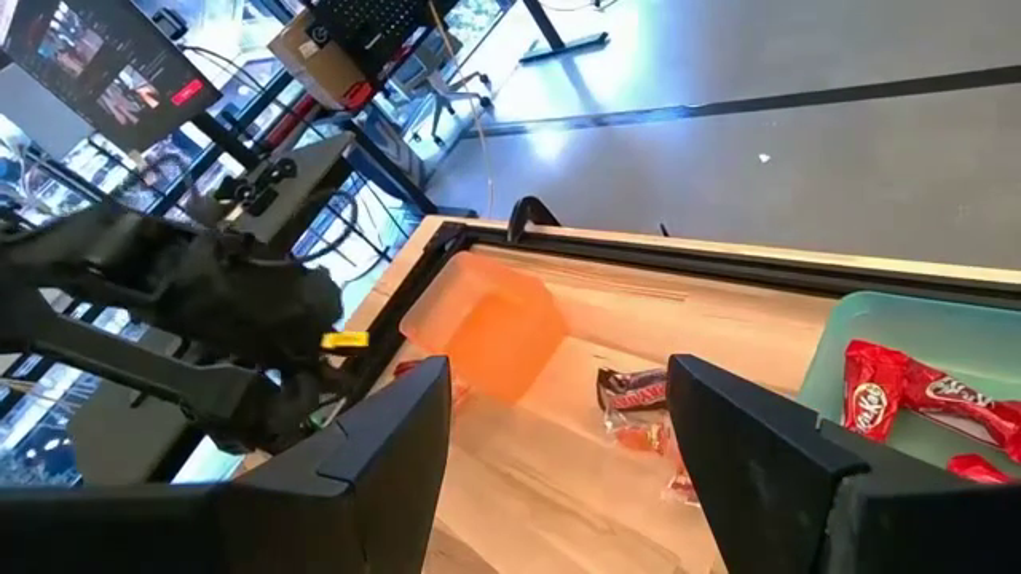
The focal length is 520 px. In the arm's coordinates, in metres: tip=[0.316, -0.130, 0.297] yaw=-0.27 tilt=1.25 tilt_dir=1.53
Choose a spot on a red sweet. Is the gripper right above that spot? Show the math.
Red sweet: at (878, 364)
Spot straight below the gripper: below the picture
Gap right in the picture ≈ 0.080 m
Gap up in the picture ≈ 0.137 m
Picture right, in the arm's axes = (cos(yaw), sin(yaw)) = (cos(-0.27), sin(-0.27)) = (0.964, -0.267)
Picture up, in the arm's axes = (-sin(yaw), cos(yaw)) = (0.267, 0.964)
Move = gap right × picture right + gap up × picture up = 0.080 × (0.964, -0.267) + 0.137 × (0.267, 0.964) = (0.114, 0.111) m
Target = tip + move = (0.316, -0.130) + (0.114, 0.111) = (0.430, -0.019) m
Distance to move = √(0.114² + 0.111²) = 0.159 m
Lined up (within 0.02 m)? 0.159 ≥ 0.02, so no
